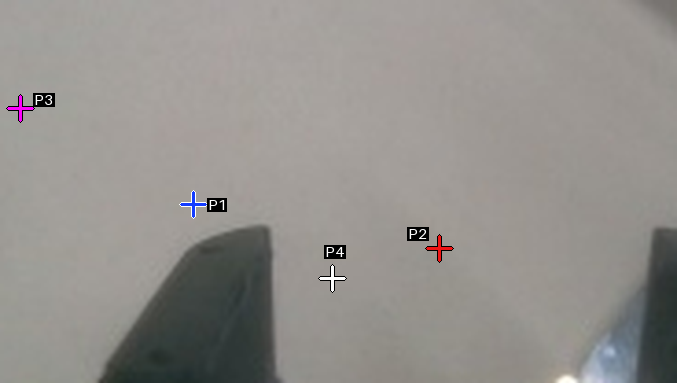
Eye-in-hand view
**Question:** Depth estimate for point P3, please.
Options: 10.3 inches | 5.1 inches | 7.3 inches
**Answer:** 7.3 inches

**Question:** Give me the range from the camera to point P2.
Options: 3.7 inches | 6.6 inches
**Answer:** 6.6 inches

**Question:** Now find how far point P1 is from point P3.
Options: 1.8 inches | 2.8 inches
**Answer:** 1.8 inches

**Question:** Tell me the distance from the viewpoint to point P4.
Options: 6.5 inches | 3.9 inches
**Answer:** 6.5 inches

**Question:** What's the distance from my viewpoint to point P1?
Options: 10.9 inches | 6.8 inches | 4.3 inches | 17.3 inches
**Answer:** 6.8 inches

